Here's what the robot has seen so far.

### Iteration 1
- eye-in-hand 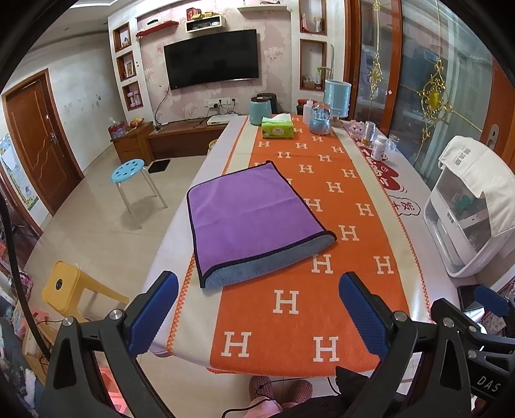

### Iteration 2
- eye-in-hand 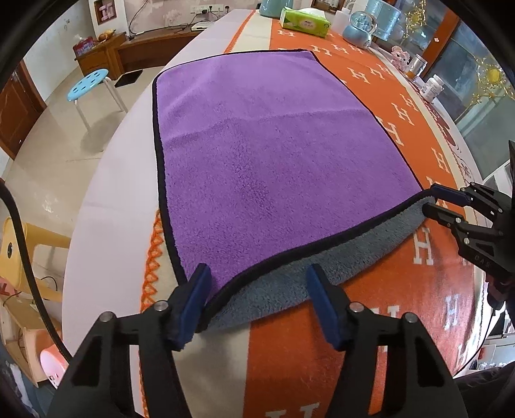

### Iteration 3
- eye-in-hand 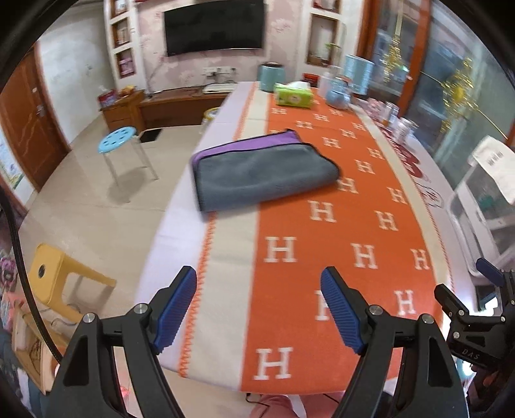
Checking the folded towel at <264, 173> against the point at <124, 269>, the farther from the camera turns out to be the point at <124, 269>.
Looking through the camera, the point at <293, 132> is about 50.5cm away.
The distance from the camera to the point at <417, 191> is 41.7cm.
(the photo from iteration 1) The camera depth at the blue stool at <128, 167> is 131.1cm.
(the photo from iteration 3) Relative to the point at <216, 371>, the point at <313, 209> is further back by 16.4cm.
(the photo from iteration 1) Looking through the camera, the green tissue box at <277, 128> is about 76.1cm away.
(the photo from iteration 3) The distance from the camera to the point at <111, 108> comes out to 157.6cm.
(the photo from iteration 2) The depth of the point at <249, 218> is 14.7cm.
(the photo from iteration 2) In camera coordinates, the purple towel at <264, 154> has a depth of 16.9cm.
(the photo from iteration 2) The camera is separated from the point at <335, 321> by 6.9cm.
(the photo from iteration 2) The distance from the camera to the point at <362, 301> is 13.8cm.
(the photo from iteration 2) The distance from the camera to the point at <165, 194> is 14.5cm.
